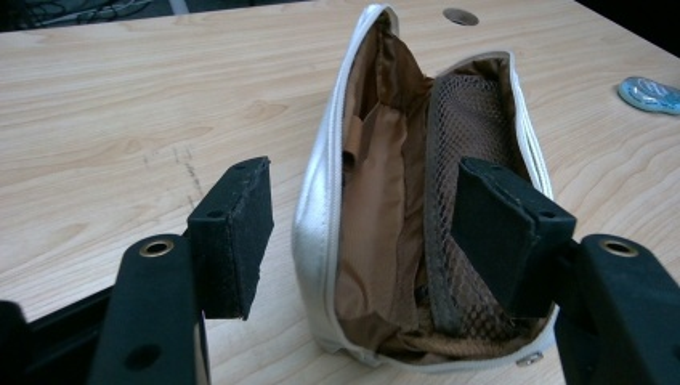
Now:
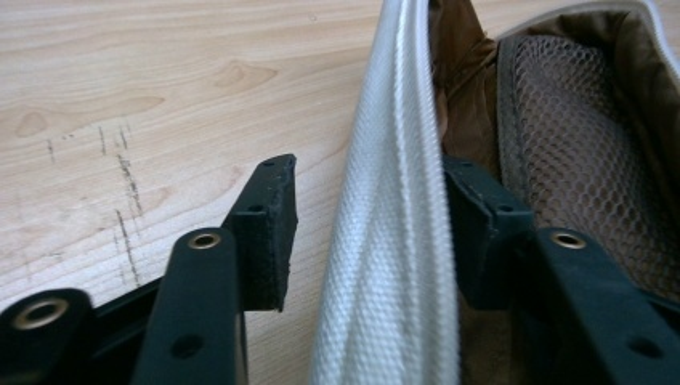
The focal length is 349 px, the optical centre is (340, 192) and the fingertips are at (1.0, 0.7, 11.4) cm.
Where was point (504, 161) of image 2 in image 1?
[428, 157]
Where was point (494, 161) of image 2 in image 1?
[423, 157]
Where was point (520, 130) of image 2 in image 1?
[438, 136]
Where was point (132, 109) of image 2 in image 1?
[192, 135]
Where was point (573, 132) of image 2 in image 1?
[470, 135]
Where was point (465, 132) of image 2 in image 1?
[414, 139]
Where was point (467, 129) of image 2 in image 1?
[415, 137]
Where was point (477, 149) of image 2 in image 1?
[418, 150]
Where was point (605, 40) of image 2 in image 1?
[498, 76]
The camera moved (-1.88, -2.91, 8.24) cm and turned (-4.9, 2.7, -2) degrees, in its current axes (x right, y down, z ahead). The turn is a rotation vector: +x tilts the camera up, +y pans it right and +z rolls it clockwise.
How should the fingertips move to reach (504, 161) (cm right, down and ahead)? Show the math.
Same point in image 1: (428, 157)
Lens distortion: small
Corrected for the turn = (428, 157) rotated by (4.9, -2.7, 2) degrees = (413, 130)
Shift in x = 413 - 504 = -91 px
Pixels from centre = 413 - 340 = 73 px
Depth = (focal length · move right - pixels from centre · move ahead) / shift = (349 · (-1.88) - 73 · 8.24) / (-91) = (-656.12 - 601.52) / (-91) = -1257.64 / (-91) = 13.8 cm
Right of the camera = (x - centre x) · depth / focal length = (504 - 340) · 13.8 / 349 = 6.5 cm
Down from the camera = (y - centre y) · depth / focal length = (161 - 192) · 13.8 / 349 = -1.2 cm
From the fingertips = (right, down, depth) - fingertips = (6.5, -1.2, 13.8) - (1.0, 0.7, 11.4) = (5.5, -1.9, 2.4) cm
If I closed now, would that point be between the fingertips? no
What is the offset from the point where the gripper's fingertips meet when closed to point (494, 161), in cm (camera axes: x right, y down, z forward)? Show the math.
Same point in image 1: (423, 157)
Lens distortion: small
Corrected for the turn = (423, 157) rotated by (4.9, -2.7, 2) degrees = (408, 130)
Shift in x = 408 - 494 = -86 px
Pixels from centre = 408 - 340 = 68 px
Depth = (focal length · move right - pixels from centre · move ahead) / shift = (349 · (-1.88) - 68 · 8.24) / (-86) = (-656.12 - 560.32) / (-86) = -1216.44 / (-86) = 14.1 cm
Right of the camera = (x - centre x) · depth / focal length = (494 - 340) · 14.1 / 349 = 6.2 cm
Down from the camera = (y - centre y) · depth / focal length = (161 - 192) · 14.1 / 349 = -1.3 cm
From the fingertips = (right, down, depth) - fingertips = (6.2, -1.3, 14.1) - (1.0, 0.7, 11.4) = (5.2, -2.0, 2.7) cm
If I closed now, would that point be between the fingertips? no
